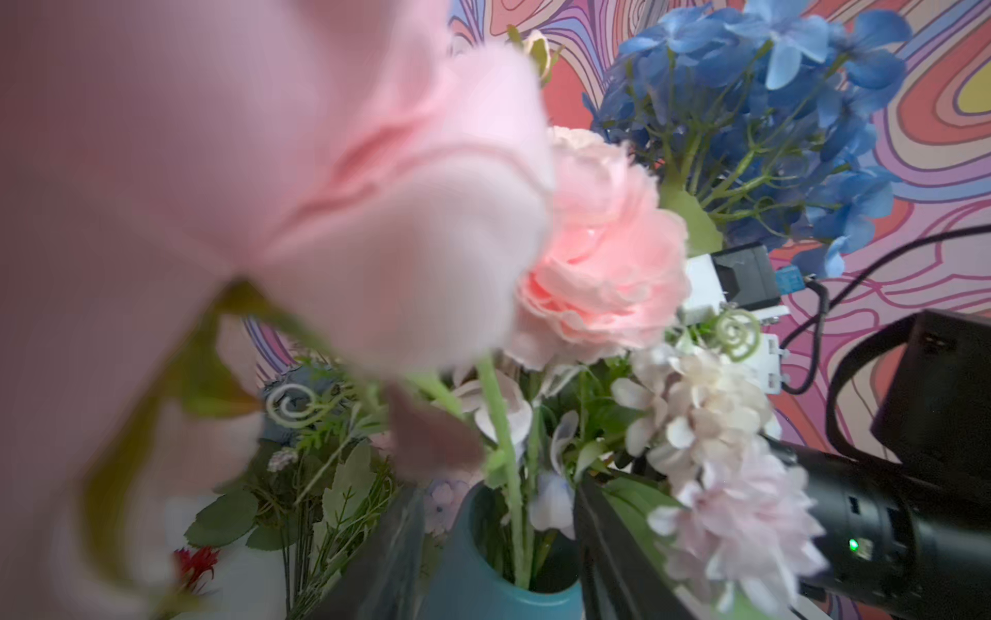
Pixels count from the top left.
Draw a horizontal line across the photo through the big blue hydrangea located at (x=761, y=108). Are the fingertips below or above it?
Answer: below
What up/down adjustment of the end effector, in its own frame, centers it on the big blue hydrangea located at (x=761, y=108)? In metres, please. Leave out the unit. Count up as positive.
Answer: 0.093
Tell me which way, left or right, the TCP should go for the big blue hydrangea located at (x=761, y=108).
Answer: right
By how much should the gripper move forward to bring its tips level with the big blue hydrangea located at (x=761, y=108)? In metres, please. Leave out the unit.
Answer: 0.146
